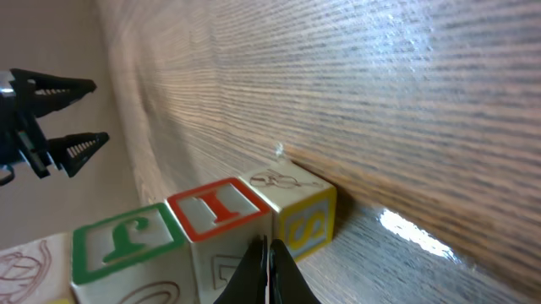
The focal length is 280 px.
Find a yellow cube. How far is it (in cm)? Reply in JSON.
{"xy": [299, 195], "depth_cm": 10.2}
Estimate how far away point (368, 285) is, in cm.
10.8
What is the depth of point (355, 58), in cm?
8.9
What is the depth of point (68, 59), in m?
0.63
